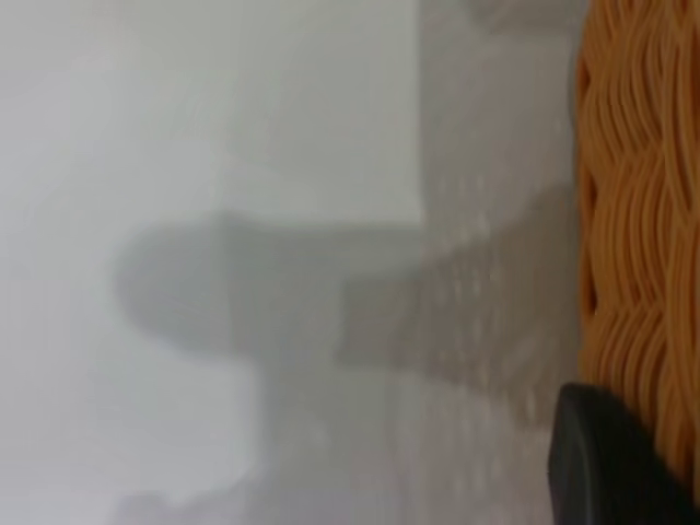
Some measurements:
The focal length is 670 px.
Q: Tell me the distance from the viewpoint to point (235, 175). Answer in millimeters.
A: 142
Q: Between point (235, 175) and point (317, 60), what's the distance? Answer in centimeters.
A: 3.1
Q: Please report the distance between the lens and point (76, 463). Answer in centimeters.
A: 13.4
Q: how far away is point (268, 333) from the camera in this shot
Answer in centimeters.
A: 14.1
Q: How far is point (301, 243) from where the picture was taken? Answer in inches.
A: 5.6
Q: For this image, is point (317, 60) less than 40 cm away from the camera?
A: Yep.
